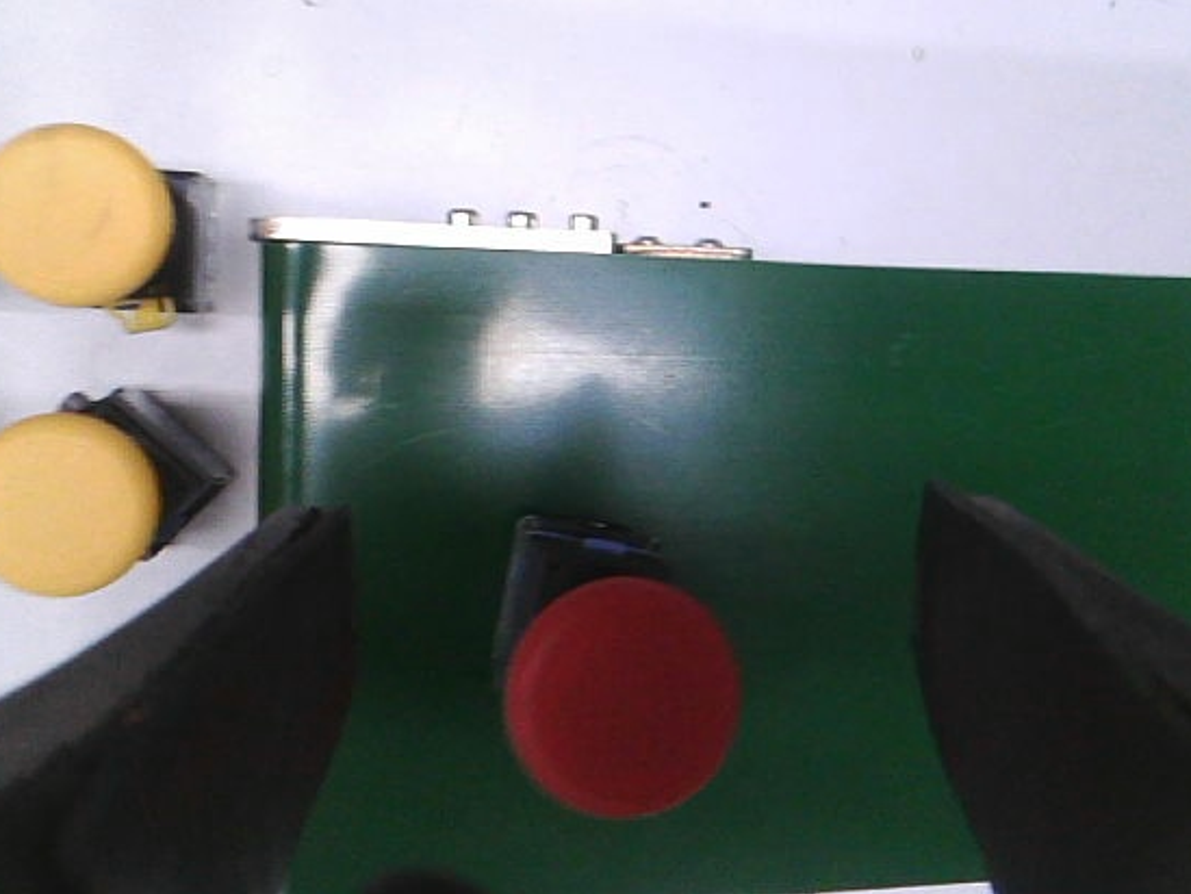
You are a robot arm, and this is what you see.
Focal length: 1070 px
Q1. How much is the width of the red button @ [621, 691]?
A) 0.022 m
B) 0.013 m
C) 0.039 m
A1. C)

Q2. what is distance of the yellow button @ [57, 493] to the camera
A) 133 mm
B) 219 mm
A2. B)

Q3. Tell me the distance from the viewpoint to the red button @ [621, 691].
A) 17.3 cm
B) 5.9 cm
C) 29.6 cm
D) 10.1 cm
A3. A)

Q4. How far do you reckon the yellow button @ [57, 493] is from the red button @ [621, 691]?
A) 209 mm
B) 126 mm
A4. B)

